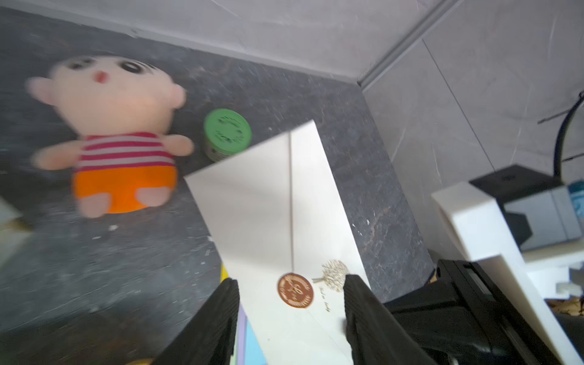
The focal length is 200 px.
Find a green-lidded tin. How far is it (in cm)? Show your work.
Pixel: (227, 132)
Edge pixels: (204, 139), (248, 123)
Apparent size = √((248 - 204)² + (139 - 123)²) = 47 px
True size ≈ 7.3 cm
Distance = focal length · true size / apparent size = 200 · 7.3 / 47 = 31.1 cm
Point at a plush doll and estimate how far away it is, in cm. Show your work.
Pixel: (116, 126)
Edge pixels: (98, 55), (122, 213)
Apparent size = √((122 - 98)² + (213 - 55)²) = 160 px
True size ≈ 16.2 cm
Distance = focal length · true size / apparent size = 200 · 16.2 / 160 = 20.2 cm
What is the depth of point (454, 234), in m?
0.108
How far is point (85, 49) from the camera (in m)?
0.295
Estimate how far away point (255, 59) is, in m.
0.474
